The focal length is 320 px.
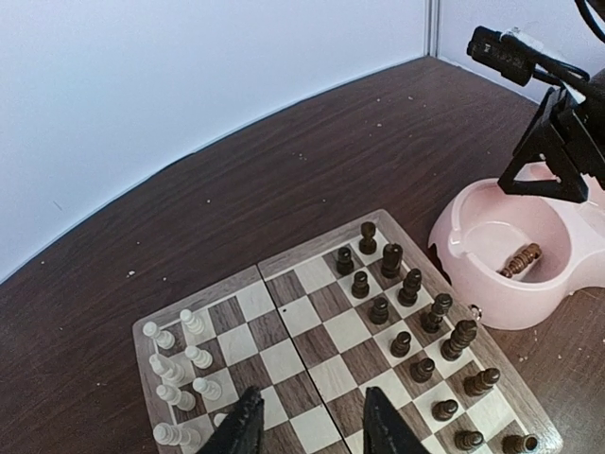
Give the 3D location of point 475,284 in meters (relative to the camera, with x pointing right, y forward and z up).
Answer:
(0.141, 0.247, -0.041)

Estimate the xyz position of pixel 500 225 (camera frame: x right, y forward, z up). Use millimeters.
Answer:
(214, 317, 12)

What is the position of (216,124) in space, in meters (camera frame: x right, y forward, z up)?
(-0.165, 0.516, 0.195)

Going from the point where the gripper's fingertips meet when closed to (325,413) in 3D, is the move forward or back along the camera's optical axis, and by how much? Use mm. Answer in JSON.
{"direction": "forward", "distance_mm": 116}

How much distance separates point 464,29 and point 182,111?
647 millimetres

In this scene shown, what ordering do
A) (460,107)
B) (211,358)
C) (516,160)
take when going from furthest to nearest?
1. (460,107)
2. (211,358)
3. (516,160)

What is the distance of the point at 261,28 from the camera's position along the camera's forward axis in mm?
450

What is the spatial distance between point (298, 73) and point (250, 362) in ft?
1.662

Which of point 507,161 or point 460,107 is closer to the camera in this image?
point 507,161

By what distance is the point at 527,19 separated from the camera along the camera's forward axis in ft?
1.426

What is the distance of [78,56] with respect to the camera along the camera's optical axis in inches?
12.36

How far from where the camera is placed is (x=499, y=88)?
0.529m

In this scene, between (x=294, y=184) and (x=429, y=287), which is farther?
(x=294, y=184)

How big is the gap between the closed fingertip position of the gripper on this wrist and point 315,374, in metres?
0.147

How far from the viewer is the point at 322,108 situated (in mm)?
524

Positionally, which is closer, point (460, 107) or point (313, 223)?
point (313, 223)

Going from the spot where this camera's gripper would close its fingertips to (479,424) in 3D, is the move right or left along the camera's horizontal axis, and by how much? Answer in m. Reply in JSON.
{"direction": "right", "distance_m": 0.124}

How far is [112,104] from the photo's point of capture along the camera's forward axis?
387mm

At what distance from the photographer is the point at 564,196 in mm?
185

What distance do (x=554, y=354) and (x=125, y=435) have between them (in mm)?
410

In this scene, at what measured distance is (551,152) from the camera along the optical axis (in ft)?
0.568

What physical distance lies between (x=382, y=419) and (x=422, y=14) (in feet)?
2.699

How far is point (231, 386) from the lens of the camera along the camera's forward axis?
23.1cm

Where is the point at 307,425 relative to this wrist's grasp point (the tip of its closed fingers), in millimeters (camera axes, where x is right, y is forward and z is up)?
(-4, 113, -85)

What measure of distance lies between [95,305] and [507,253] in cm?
48.1

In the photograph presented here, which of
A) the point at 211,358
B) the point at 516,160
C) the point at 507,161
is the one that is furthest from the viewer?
the point at 507,161

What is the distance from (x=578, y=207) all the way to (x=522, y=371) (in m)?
0.184
